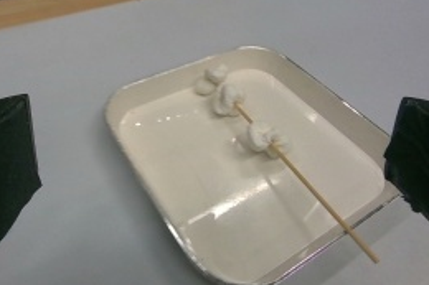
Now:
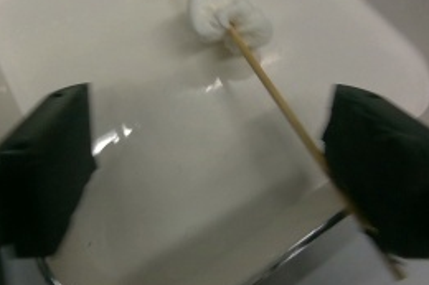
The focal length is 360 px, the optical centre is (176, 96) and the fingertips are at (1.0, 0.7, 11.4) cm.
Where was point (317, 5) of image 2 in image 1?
[312, 131]
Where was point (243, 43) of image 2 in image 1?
[279, 151]
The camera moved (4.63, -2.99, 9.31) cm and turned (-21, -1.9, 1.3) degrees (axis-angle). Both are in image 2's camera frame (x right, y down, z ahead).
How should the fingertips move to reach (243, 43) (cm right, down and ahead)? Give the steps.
Match in image 1: (279, 151)
Lens distortion: small
With the camera's turn undone = (279, 151) rotated by (21, 1.9, -1.3) degrees = (293, 15)
Disparity in x = 293 - 243 = 50 px
Pixels from centre = 293 - 176 = 117 px
Depth = (focal length * move right - pixels from centre * move ahead) / disparity = (360 * 4.63 - 117 * 9.31) / 50 = (1666.8 - 1089.27) / 50 = 577.53 / 50 = 11.6 cm
Right of the camera = (x - centre x) * depth / focal length = (243 - 176) * 11.6 / 360 = 2.2 cm
Down from the camera = (y - centre y) * depth / focal length = (43 - 96) * 11.6 / 360 = -1.7 cm
From the fingertips = (right, down, depth) - fingertips = (2.2, -1.7, 11.6) - (1.0, 0.7, 11.4) = (1.2, -2.4, 0.2) cm
Would closing now pinch that exact spot? no
